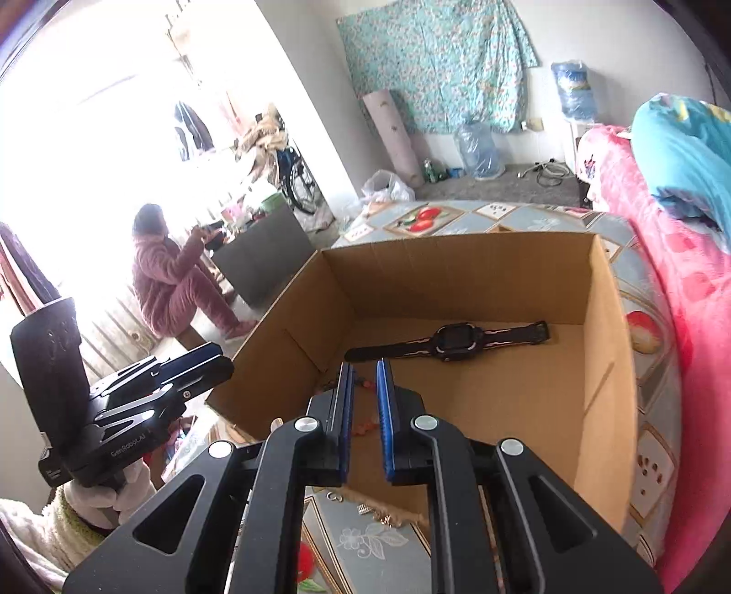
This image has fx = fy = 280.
**Question:** what depth is the spot at 501,105 at
Roughly is fine.
**Answer:** 1.4 m.

**Question:** what depth is the spot at 172,139 at
Roughly is fine.
**Answer:** 1.8 m.

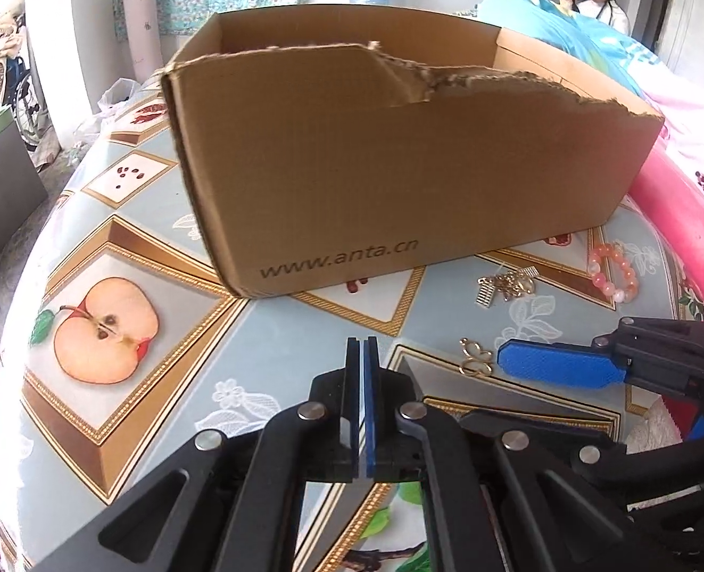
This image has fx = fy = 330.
**Question:** what depth is the spot at 610,364 at
Roughly is fine.
**Answer:** 0.1 m.

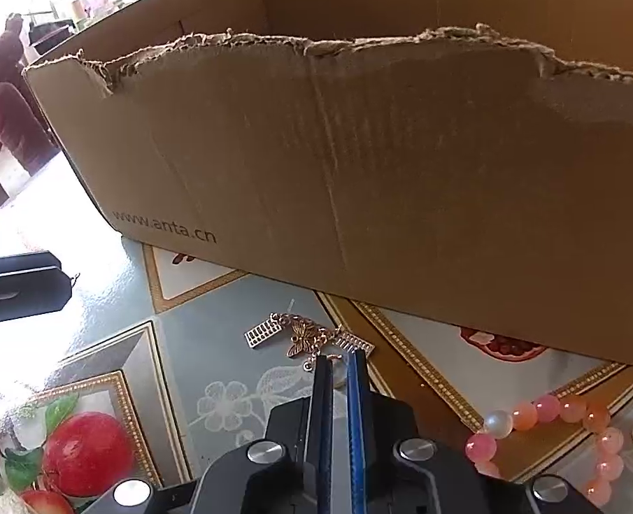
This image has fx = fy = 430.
**Question:** what depth is the spot at 12,151 at
Roughly is fine.
**Answer:** 1.1 m.

